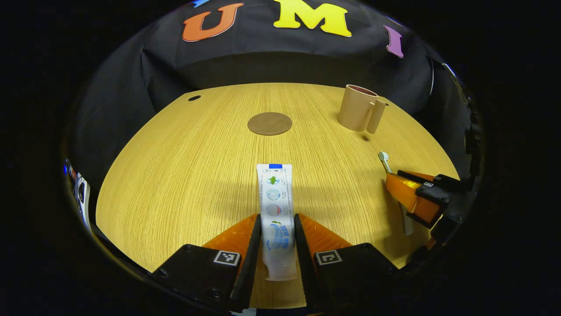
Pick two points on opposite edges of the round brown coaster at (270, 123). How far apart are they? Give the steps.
Physical size ≈ 9.5 cm
Edges: (247, 123), (292, 123)
Size in pixels = 292 − 247 = 45 px
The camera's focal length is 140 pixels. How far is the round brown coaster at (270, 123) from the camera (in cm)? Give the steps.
Distance from the camera = focal length × physical size ÷ size in pixels = 140 × 9.5 ÷ 45 = 29.6 cm
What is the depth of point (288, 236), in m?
0.113
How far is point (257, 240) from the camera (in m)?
0.095
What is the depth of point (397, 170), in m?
0.201
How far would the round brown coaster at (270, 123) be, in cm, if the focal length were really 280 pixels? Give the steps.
Distance from the camera = focal length × physical size ÷ size in pixels = 280 × 9.5 ÷ 45 = 59.1 cm
